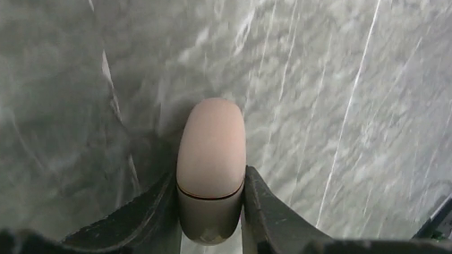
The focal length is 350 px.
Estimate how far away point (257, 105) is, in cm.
17.5
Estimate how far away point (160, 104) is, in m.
0.14
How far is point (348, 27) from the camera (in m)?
0.21
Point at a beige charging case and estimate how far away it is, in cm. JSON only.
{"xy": [210, 165], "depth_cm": 10.9}
